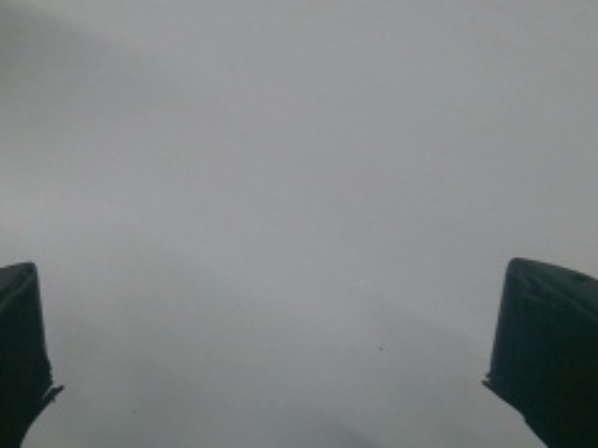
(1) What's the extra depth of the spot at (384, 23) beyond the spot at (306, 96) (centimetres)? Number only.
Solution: 4.6
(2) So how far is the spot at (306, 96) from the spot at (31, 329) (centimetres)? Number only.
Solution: 14.2
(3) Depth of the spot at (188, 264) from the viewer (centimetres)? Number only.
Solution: 14.2
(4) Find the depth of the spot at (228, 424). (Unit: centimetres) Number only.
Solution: 11.7
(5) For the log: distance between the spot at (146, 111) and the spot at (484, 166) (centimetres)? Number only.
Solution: 11.6
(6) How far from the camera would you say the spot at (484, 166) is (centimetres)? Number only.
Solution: 19.8
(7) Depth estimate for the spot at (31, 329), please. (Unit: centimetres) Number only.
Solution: 8.1
